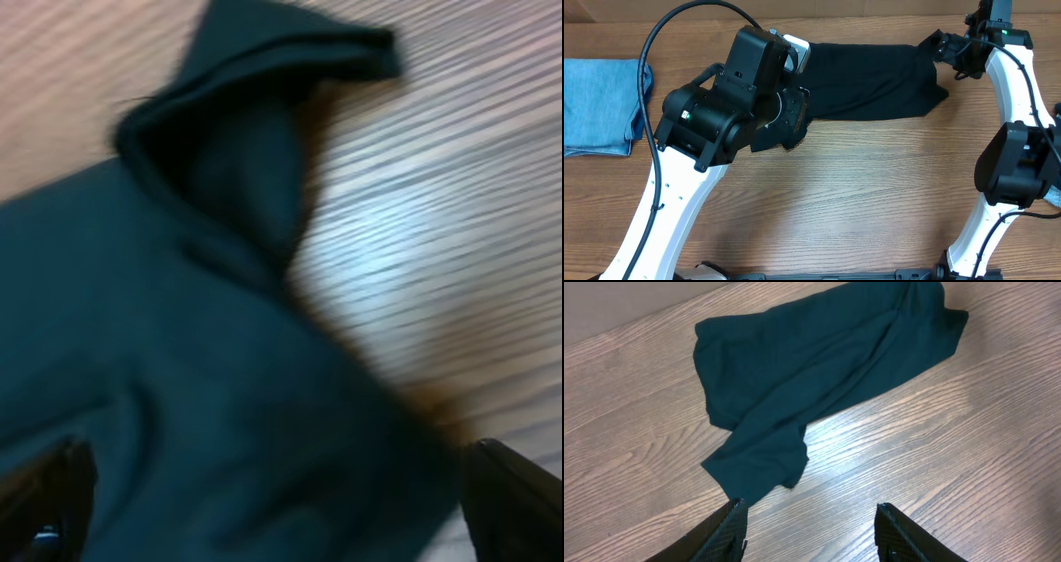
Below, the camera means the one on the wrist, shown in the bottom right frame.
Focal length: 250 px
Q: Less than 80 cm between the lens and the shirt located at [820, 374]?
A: yes
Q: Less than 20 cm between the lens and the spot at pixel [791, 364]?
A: no
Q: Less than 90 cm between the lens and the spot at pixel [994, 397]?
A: yes
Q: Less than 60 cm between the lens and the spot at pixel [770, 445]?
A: yes
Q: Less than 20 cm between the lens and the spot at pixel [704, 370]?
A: no
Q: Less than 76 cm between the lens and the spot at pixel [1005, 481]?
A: yes
